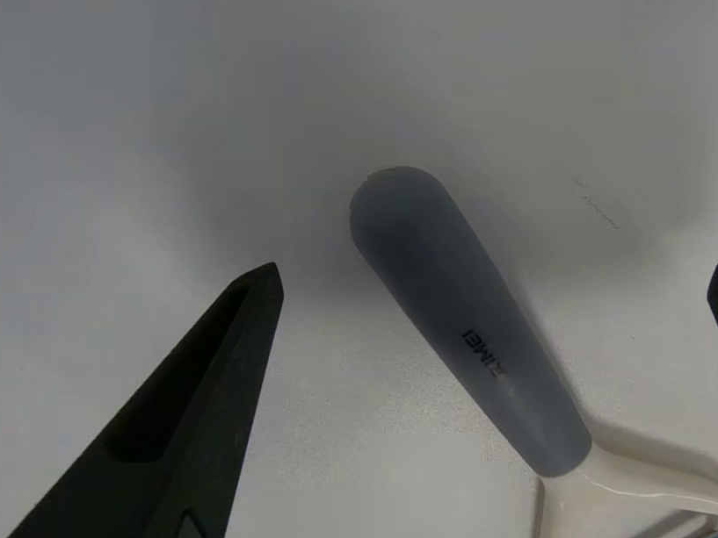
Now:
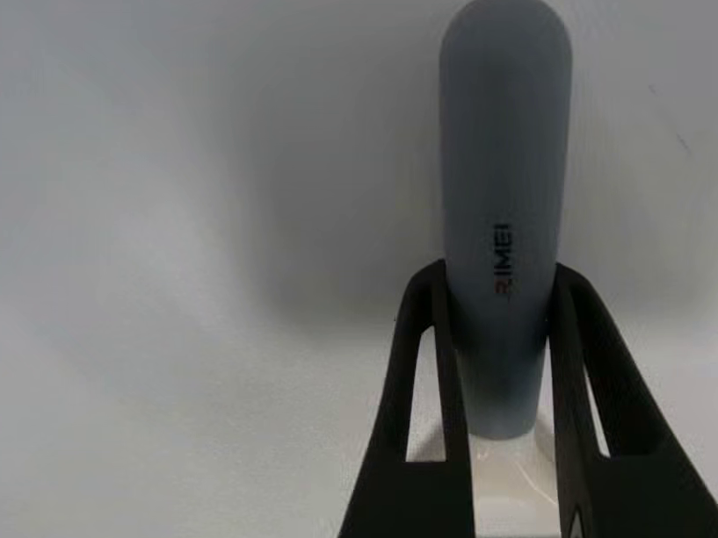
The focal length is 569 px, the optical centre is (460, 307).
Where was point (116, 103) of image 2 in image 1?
[130, 233]
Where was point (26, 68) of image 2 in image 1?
[55, 214]
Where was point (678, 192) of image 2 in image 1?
[608, 254]
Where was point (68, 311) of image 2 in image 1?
[98, 409]
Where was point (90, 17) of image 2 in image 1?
[105, 168]
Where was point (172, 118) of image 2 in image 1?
[178, 240]
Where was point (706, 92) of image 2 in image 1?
[618, 172]
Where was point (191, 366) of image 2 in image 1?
hidden
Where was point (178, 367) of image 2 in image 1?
hidden
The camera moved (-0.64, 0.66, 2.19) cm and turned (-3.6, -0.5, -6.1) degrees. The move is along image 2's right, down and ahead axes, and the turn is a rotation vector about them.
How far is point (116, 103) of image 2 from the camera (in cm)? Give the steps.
Same point in image 1: (130, 233)
Lens distortion: small
Without the rotation = (130, 233) rotated by (3.6, 0.5, 6.1) degrees = (144, 162)
Disparity in y = 162 − 103 = 59 px
Pixels from centre = 162 − 307 = -145 px
Depth = (focal length × move down − pixels from centre × move ahead) / disparity = (569 × 0.66 − (-145) × 2.19) / 59 = (375.54 − (-317.55)) / 59 = 693.09 / 59 = 11.7 cm
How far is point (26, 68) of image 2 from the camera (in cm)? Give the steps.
Same point in image 1: (55, 214)
Lens distortion: small
Without the rotation = (55, 214) rotated by (3.6, 0.5, 6.1) degrees = (71, 135)
Disparity in y = 135 − 68 = 67 px
Pixels from centre = 135 − 307 = -172 px
Depth = (focal length × move down − pixels from centre × move ahead) / disparity = (569 × 0.66 − (-172) × 2.19) / 67 = (375.54 − (-376.68)) / 67 = 752.22 / 67 = 11.2 cm
